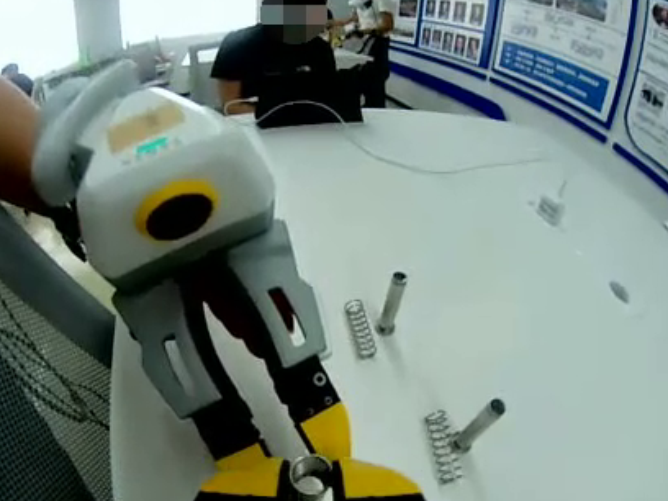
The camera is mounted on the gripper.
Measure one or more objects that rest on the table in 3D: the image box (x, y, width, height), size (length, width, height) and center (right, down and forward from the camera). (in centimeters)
- silver metal rod: [452, 398, 54, 56], [1.3, 1.0, 5.8], [9.1, 11.0, 18.5] cm
- silver metal rod: [377, 272, 31, 64], [1.3, 1.0, 5.8], [4.5, 4.4, 26.3] cm

